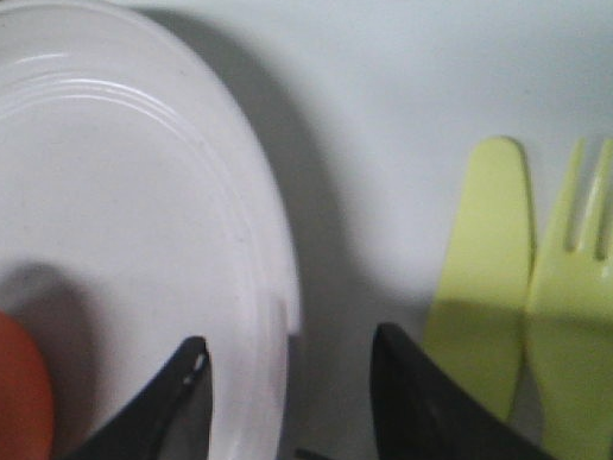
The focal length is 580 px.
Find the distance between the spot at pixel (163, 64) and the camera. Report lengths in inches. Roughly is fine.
7 inches.

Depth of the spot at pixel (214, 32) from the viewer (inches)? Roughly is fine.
7 inches.

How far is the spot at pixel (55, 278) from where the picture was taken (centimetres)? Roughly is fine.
18 centimetres.

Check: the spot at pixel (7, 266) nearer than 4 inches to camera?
No.

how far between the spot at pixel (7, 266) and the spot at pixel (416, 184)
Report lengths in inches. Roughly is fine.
5 inches.

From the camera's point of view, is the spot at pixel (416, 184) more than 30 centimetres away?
No.

